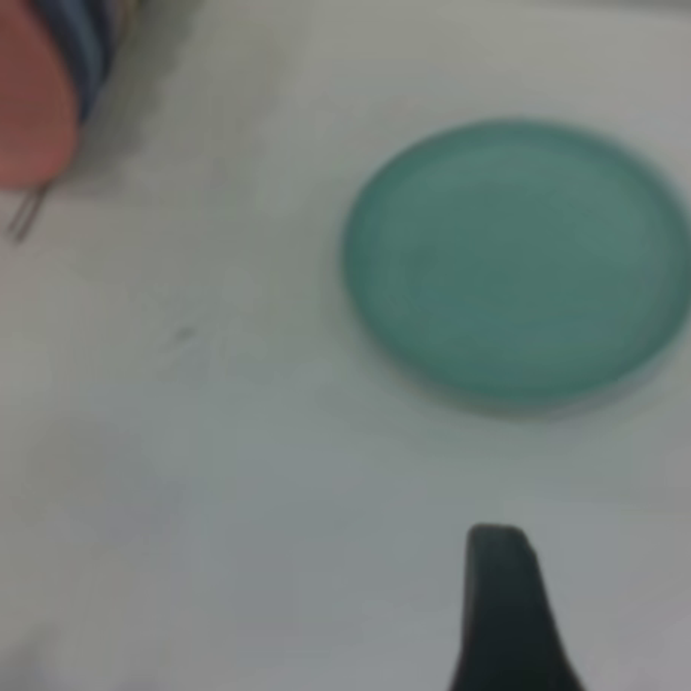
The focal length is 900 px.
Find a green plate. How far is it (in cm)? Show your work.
Location: (521, 256)
Edges: (352, 209), (690, 312)
Apparent size = √((690 − 352)² + (312 − 209)²) = 353 px
Real size ≈ 20.6 cm
Distance from the camera = focal length × real size / apparent size = 900 × 20.6 / 353 = 52.5 cm
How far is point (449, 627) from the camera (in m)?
0.440
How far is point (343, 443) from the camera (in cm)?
49.9
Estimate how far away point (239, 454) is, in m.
0.504
